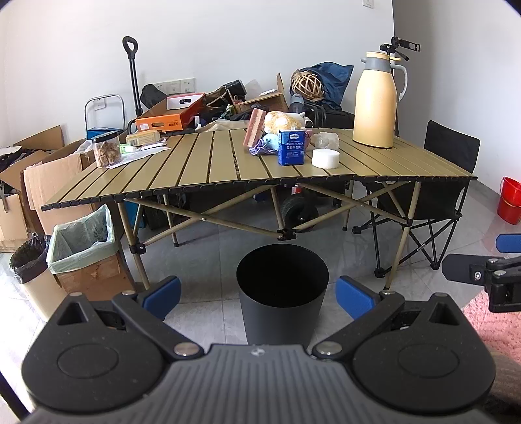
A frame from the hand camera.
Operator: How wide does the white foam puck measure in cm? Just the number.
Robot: 6.0
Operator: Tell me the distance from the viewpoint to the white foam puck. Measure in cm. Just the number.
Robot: 50.0
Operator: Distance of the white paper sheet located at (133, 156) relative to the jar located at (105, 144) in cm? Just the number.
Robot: 10.0
